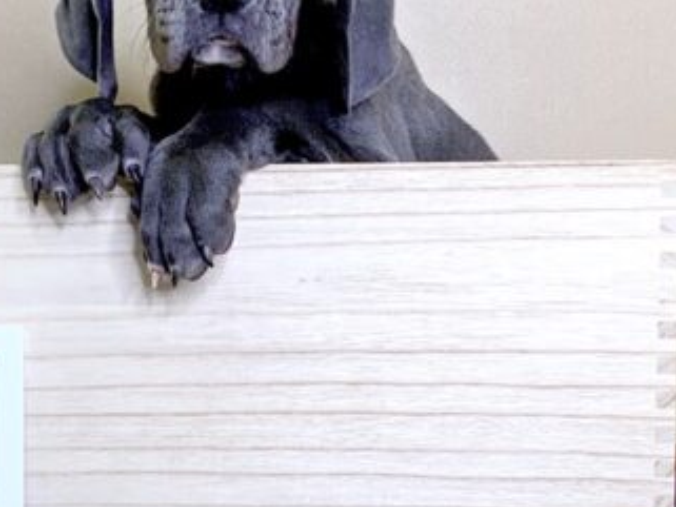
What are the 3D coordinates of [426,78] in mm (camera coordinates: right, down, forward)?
(86, -172, 1293)

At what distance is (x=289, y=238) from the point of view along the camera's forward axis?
0.83 metres

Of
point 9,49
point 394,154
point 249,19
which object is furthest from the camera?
point 9,49

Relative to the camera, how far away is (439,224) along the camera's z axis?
2.74 ft

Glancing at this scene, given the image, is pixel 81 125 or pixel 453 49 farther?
pixel 453 49

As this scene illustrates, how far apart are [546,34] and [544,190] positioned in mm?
508

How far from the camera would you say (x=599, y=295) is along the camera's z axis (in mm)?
845

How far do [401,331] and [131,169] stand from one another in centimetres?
20

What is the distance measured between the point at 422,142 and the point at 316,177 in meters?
0.24

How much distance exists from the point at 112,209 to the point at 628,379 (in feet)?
1.14

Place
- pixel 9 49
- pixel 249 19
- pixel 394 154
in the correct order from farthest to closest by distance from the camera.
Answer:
pixel 9 49 → pixel 394 154 → pixel 249 19

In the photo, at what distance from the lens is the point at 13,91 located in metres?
1.26

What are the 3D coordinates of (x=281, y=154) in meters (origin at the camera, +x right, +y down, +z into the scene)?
(-0.04, -0.07, 0.90)

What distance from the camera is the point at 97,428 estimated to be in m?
0.84

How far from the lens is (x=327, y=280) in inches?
32.9

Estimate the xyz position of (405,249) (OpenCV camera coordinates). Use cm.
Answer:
(4, 0, 83)

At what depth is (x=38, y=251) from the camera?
2.72ft

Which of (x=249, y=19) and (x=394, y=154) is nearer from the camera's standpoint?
(x=249, y=19)

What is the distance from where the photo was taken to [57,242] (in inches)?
32.7

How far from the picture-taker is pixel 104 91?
2.94 feet

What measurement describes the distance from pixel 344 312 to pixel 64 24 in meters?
0.30

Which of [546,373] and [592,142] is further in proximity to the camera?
[592,142]

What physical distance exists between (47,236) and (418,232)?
238 millimetres
